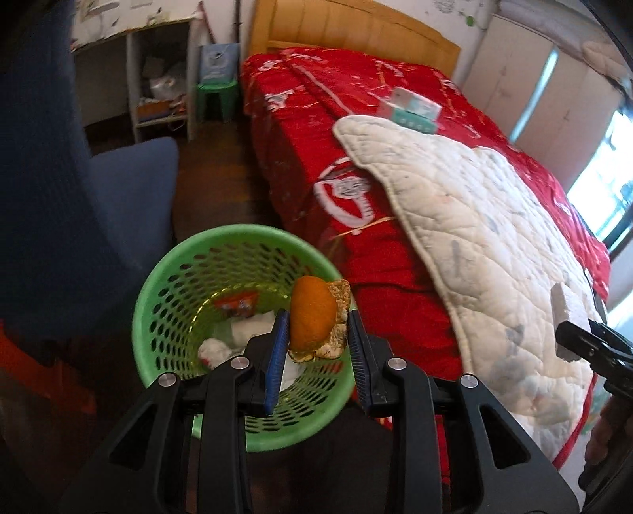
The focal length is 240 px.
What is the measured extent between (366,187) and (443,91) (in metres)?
1.61

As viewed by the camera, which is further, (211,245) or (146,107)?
(146,107)

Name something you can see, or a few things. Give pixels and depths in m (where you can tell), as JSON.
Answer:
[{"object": "orange peel", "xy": [313, 316], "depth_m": 0.110}, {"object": "green perforated trash basket", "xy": [173, 276], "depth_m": 0.276}, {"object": "red wrapper", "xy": [237, 302], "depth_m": 0.415}, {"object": "blue chair", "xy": [130, 177], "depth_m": 0.350}, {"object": "red quilt", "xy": [317, 119], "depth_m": 0.578}, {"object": "foam", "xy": [569, 306]}]

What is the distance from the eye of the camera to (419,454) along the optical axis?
0.04 m

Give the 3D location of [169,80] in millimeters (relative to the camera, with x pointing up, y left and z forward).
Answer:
(983, 835, 915)

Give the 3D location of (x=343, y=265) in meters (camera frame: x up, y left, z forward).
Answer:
(-0.015, -0.038, 0.366)

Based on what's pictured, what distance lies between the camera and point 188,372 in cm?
30.1

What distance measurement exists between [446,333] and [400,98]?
596 millimetres

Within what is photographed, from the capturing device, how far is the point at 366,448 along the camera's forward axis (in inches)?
7.83

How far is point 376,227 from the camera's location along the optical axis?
0.36 metres

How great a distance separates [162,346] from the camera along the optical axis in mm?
252

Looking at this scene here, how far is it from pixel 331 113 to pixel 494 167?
1.811ft

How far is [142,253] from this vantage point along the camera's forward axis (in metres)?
0.28

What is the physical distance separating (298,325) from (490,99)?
8.609 feet

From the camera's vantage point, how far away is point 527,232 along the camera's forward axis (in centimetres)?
39.5

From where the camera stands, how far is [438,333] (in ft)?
0.83

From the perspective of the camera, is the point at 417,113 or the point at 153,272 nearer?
the point at 153,272

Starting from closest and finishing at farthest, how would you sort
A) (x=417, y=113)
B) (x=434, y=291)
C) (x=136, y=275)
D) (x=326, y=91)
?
(x=136, y=275)
(x=434, y=291)
(x=417, y=113)
(x=326, y=91)
